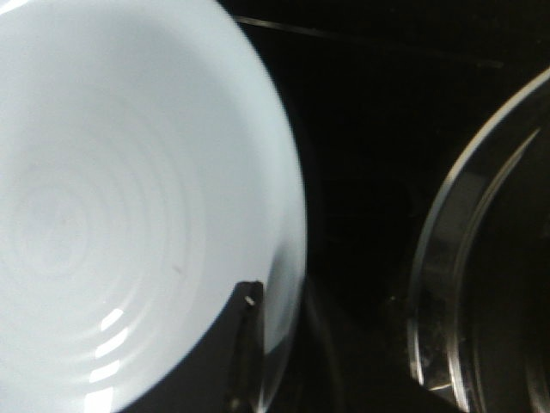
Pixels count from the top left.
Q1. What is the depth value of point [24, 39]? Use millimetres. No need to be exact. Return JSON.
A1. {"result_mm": 155}

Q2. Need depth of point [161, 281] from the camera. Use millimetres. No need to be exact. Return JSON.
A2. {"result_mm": 144}

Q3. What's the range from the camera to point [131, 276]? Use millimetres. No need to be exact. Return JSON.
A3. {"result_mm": 148}

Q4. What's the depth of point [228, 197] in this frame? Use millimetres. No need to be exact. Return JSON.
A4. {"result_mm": 138}

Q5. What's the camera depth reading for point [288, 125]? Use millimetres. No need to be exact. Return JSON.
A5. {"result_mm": 136}

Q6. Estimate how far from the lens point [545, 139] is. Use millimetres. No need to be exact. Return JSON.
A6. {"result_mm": 111}

